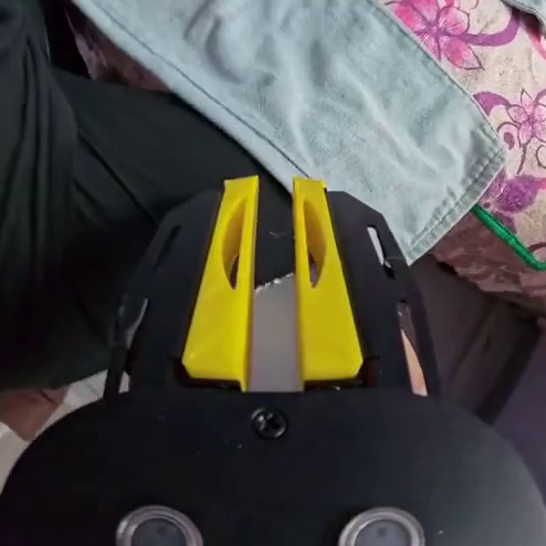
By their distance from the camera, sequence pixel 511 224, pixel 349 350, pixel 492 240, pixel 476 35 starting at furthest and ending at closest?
pixel 492 240, pixel 511 224, pixel 476 35, pixel 349 350

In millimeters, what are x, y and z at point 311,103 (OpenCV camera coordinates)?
(40, -169, 282)

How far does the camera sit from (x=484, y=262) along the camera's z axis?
59.4 centimetres

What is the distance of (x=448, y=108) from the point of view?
0.28m

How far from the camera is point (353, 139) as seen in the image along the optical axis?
287 millimetres

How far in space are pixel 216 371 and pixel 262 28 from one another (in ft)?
1.16

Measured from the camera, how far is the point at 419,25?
267 mm

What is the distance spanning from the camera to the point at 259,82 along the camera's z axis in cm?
28.2

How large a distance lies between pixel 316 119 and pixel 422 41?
0.576 feet

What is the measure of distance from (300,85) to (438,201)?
0.19 meters

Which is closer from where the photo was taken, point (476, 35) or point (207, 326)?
point (207, 326)

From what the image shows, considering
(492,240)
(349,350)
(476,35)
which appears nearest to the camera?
(349,350)

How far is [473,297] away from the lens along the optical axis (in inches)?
33.37

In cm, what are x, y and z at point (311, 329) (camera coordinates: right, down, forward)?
(0.9, 1.3, 7.4)

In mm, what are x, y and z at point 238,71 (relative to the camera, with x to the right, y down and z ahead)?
(-38, -210, 281)

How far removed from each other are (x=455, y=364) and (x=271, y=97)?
948mm

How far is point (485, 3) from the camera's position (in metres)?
0.26

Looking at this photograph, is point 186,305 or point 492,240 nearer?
point 186,305

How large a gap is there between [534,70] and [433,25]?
0.17 metres

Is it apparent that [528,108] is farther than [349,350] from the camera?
Yes

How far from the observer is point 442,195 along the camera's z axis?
30.0 centimetres

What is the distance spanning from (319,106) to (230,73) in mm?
104

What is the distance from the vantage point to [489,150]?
286 mm
